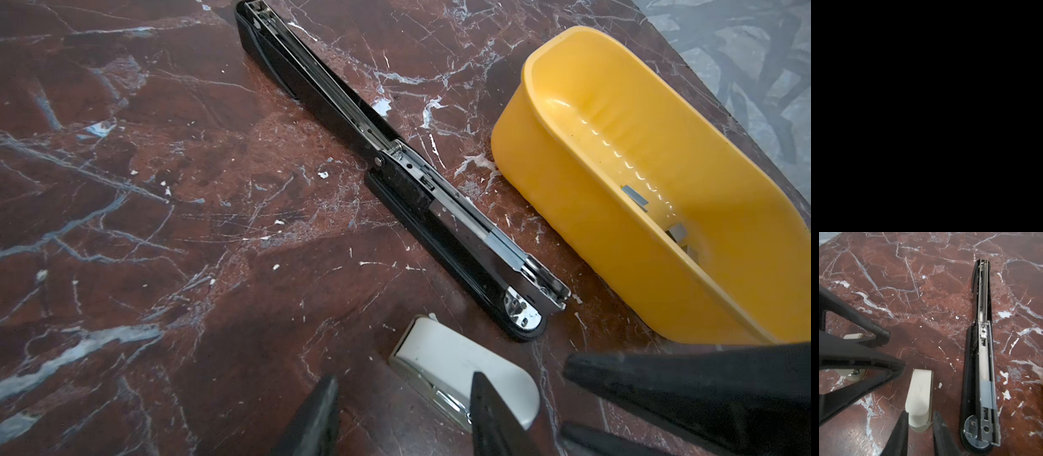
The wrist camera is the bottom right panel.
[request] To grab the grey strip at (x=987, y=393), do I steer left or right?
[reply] right
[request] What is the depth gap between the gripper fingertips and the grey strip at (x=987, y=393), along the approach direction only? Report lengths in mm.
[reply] 35
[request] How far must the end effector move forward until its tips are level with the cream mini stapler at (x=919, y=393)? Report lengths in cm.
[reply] 3.1
